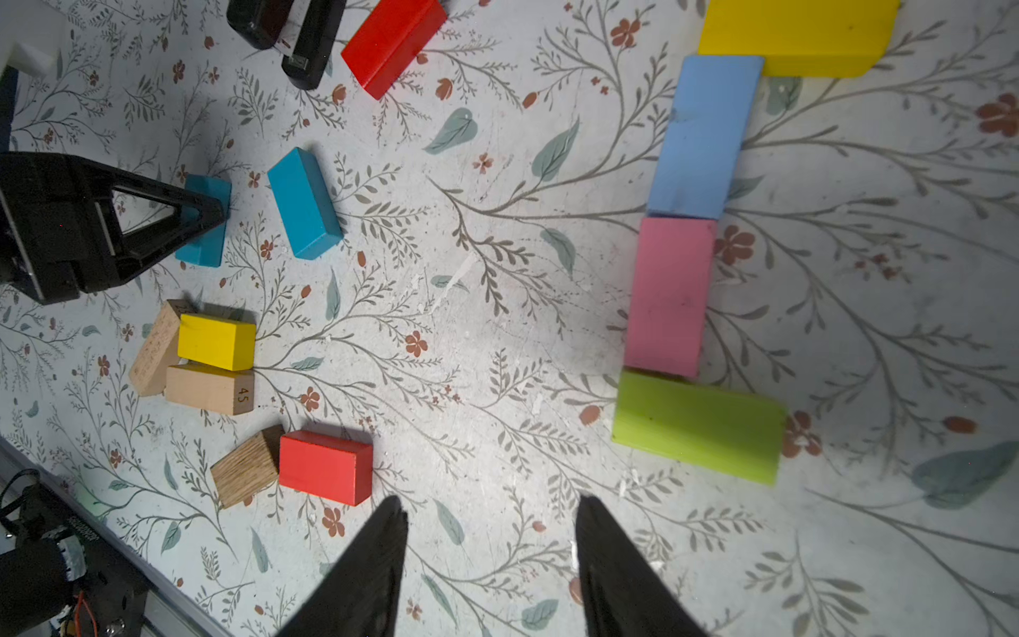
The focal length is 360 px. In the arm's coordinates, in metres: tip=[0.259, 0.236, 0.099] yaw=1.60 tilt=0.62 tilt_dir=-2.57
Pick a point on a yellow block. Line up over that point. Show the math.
Yellow block: pixel (815, 38)
Spot straight below the gripper: (558, 432)
Offset right in the picture ≈ 0.099 m
Offset up in the picture ≈ 0.149 m
Picture right, in the arm's axes = (cos(yaw), sin(yaw)) = (cos(1.60), sin(1.60)) = (-0.029, 1.000)
Picture up, in the arm's axes = (-sin(yaw), cos(yaw)) = (-1.000, -0.029)
Move = offset right · picture right + offset up · picture up = 0.099 · (-0.029, 1.000) + 0.149 · (-1.000, -0.029) = (-0.152, 0.095) m
New position = tip + move = (0.259, 0.236) + (-0.152, 0.095) = (0.107, 0.331) m
Length of the move = √((-0.152)² + 0.095²) = 0.179 m
Already lined up (within 0.02 m)? 0.179 ≥ 0.02, so no
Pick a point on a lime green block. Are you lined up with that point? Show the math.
Lime green block: pixel (713, 428)
Spot straight below the gripper: (558, 432)
Offset right in the picture ≈ 0.064 m
Offset up in the picture ≈ 0.011 m
Picture right, in the arm's axes = (cos(yaw), sin(yaw)) = (cos(1.60), sin(1.60)) = (-0.029, 1.000)
Picture up, in the arm's axes = (-sin(yaw), cos(yaw)) = (-1.000, -0.029)
Move = offset right · picture right + offset up · picture up = 0.064 · (-0.029, 1.000) + 0.011 · (-1.000, -0.029) = (-0.013, 0.064) m
New position = tip + move = (0.259, 0.236) + (-0.013, 0.064) = (0.246, 0.300) m
Length of the move = √((-0.013)² + 0.064²) = 0.065 m
Lined up (within 0.02 m)? 0.065 ≥ 0.02, so no
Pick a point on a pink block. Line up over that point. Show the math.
Pink block: pixel (677, 242)
Spot straight below the gripper: (558, 432)
Offset right in the picture ≈ 0.052 m
Offset up in the picture ≈ 0.082 m
Picture right, in the arm's axes = (cos(yaw), sin(yaw)) = (cos(1.60), sin(1.60)) = (-0.029, 1.000)
Picture up, in the arm's axes = (-sin(yaw), cos(yaw)) = (-1.000, -0.029)
Move = offset right · picture right + offset up · picture up = 0.052 · (-0.029, 1.000) + 0.082 · (-1.000, -0.029) = (-0.084, 0.050) m
New position = tip + move = (0.259, 0.236) + (-0.084, 0.050) = (0.175, 0.286) m
Length of the move = √((-0.084)² + 0.050²) = 0.098 m
Already lined up (within 0.02 m)? 0.098 ≥ 0.02, so no
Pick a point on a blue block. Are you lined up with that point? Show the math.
Blue block: pixel (716, 89)
Spot straight below the gripper: (558, 432)
Offset right in the picture ≈ 0.067 m
Offset up in the picture ≈ 0.138 m
Picture right, in the arm's axes = (cos(yaw), sin(yaw)) = (cos(1.60), sin(1.60)) = (-0.029, 1.000)
Picture up, in the arm's axes = (-sin(yaw), cos(yaw)) = (-1.000, -0.029)
Move = offset right · picture right + offset up · picture up = 0.067 · (-0.029, 1.000) + 0.138 · (-1.000, -0.029) = (-0.140, 0.063) m
New position = tip + move = (0.259, 0.236) + (-0.140, 0.063) = (0.119, 0.299) m
Length of the move = √((-0.140)² + 0.063²) = 0.154 m
Lined up (within 0.02 m)? 0.154 ≥ 0.02, so no
